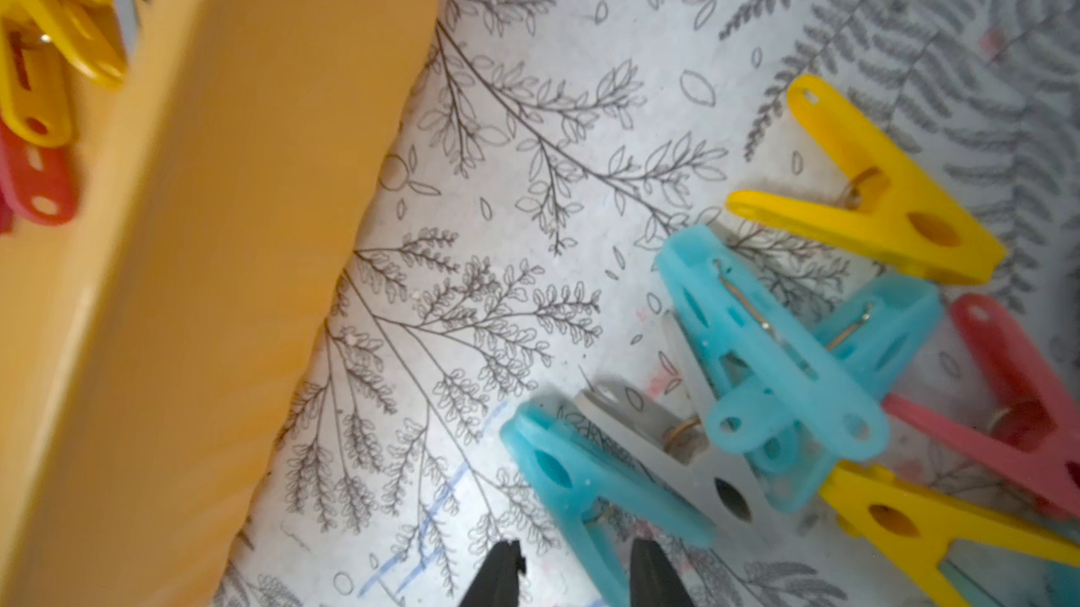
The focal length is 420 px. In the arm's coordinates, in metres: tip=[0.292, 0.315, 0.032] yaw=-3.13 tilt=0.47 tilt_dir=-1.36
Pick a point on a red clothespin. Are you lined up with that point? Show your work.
Red clothespin: at (1043, 446)
Spot straight below the gripper: (580, 537)
Offset right in the picture ≈ 0.096 m
Offset up in the picture ≈ 0.028 m
Picture right, in the arm's axes = (cos(yaw), sin(yaw)) = (cos(-3.13), sin(-3.13)) = (-1.000, -0.012)
Picture up, in the arm's axes = (-sin(yaw), cos(yaw)) = (0.012, -1.000)
Move = offset right * picture right + offset up * picture up = 0.096 * (-1.000, -0.012) + 0.028 * (0.012, -1.000) = (-0.096, -0.029) m
New position = tip + move = (0.292, 0.315) + (-0.096, -0.029) = (0.196, 0.286) m
Distance to move = sqrt((-0.096)^2 + (-0.029)^2) = 0.100 m
Lined up (within 0.02 m)? 0.100 >= 0.02, so no
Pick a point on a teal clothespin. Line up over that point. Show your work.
Teal clothespin: at (573, 475)
Spot straight below the gripper: (580, 537)
Offset right in the picture ≈ -0.002 m
Offset up in the picture ≈ 0.016 m
Picture right, in the arm's axes = (cos(yaw), sin(yaw)) = (cos(-3.13), sin(-3.13)) = (-1.000, -0.012)
Picture up, in the arm's axes = (-sin(yaw), cos(yaw)) = (0.012, -1.000)
Move = offset right * picture right + offset up * picture up = -0.002 * (-1.000, -0.012) + 0.016 * (0.012, -1.000) = (0.002, -0.016) m
New position = tip + move = (0.292, 0.315) + (0.002, -0.016) = (0.294, 0.299) m
Distance to move = sqrt(0.002^2 + (-0.016)^2) = 0.016 m
Lined up before moving (within 0.02 m)? 0.016 < 0.02, so yes
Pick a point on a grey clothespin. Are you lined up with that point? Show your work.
Grey clothespin: at (712, 478)
Spot straight below the gripper: (580, 537)
Offset right in the picture ≈ 0.030 m
Offset up in the picture ≈ 0.019 m
Picture right, in the arm's axes = (cos(yaw), sin(yaw)) = (cos(-3.13), sin(-3.13)) = (-1.000, -0.012)
Picture up, in the arm's axes = (-sin(yaw), cos(yaw)) = (0.012, -1.000)
Move = offset right * picture right + offset up * picture up = 0.030 * (-1.000, -0.012) + 0.019 * (0.012, -1.000) = (-0.030, -0.019) m
New position = tip + move = (0.292, 0.315) + (-0.030, -0.019) = (0.262, 0.296) m
Distance to move = sqrt((-0.030)^2 + (-0.019)^2) = 0.036 m
Lined up (within 0.02 m)? 0.036 >= 0.02, so no
